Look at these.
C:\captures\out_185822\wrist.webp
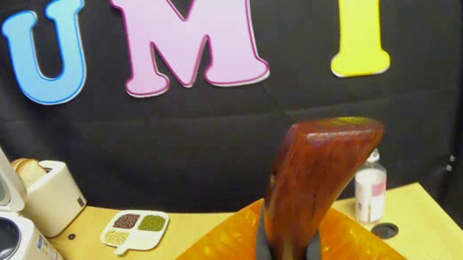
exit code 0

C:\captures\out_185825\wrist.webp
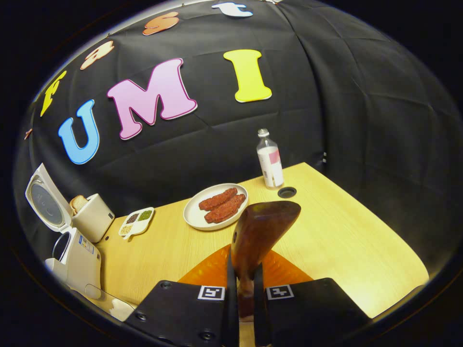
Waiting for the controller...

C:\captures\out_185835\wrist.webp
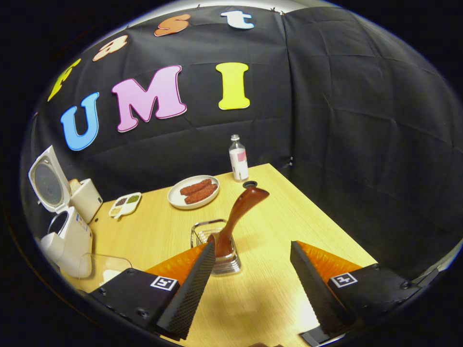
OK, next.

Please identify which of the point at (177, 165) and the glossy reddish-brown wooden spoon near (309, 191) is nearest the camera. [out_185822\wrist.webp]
The glossy reddish-brown wooden spoon near (309, 191).
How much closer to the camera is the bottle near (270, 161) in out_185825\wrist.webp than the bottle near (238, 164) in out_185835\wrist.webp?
14.9 cm.
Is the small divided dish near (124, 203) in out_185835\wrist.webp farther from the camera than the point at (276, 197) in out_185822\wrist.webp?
Yes.
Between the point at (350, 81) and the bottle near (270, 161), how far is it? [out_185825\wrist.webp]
Roughly 57.0 cm.
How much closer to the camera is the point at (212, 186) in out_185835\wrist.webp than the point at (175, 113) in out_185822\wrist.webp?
12.0 cm.
